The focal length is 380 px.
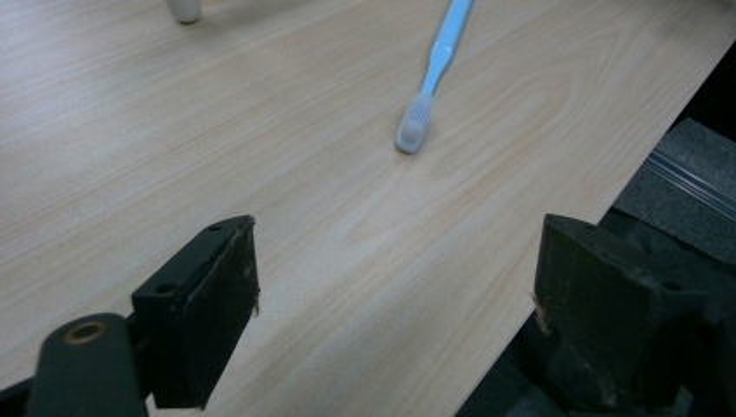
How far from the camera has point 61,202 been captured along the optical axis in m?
0.141

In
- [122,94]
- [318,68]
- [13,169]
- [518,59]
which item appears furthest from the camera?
[518,59]

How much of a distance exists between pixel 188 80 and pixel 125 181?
0.064m

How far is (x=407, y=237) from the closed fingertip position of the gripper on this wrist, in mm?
38

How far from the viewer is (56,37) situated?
0.192 m

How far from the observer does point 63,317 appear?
11.9 cm

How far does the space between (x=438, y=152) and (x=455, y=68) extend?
7.0 cm

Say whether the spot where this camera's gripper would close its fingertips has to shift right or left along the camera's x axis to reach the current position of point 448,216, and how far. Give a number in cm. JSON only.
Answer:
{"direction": "right", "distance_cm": 2.4}

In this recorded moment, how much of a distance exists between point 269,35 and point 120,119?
9.3 centimetres

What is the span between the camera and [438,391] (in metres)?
0.120

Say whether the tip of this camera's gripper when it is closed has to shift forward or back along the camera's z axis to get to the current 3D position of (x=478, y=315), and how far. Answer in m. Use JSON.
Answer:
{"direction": "forward", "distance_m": 0.023}

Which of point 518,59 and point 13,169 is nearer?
point 13,169

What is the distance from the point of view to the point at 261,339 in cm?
12.3

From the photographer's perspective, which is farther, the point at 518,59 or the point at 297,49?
the point at 518,59

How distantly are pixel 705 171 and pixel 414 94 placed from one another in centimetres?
128.2

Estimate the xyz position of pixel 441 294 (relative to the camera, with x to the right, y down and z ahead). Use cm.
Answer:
(2.7, 3.2, 13.9)

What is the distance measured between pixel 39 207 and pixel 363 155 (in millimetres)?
127

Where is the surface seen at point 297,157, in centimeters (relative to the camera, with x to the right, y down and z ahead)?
(-3.1, -2.3, 16.6)

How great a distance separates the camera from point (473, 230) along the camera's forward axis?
0.157 m

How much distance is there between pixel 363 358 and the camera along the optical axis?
0.123 meters

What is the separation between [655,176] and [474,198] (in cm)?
117.2

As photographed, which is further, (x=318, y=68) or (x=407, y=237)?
(x=318, y=68)

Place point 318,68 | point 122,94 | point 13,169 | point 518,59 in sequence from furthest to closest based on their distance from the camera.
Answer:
1. point 518,59
2. point 318,68
3. point 122,94
4. point 13,169

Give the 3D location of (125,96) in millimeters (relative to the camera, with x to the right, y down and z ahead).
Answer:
(-113, -53, 175)

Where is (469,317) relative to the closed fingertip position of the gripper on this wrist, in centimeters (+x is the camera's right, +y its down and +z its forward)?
(2.7, 3.2, 2.2)

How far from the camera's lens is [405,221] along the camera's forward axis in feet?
0.509

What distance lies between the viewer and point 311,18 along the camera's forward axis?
0.229 meters
